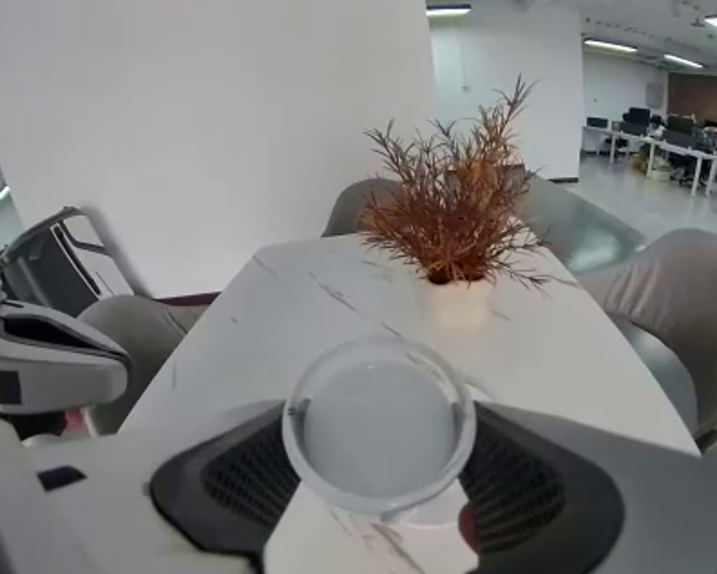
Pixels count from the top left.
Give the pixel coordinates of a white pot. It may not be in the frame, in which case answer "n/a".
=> (457, 303)
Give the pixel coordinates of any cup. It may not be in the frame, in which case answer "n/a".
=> (381, 430)
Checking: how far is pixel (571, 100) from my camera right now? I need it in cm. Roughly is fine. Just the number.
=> 283
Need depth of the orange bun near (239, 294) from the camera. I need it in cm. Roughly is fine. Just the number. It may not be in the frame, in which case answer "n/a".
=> n/a
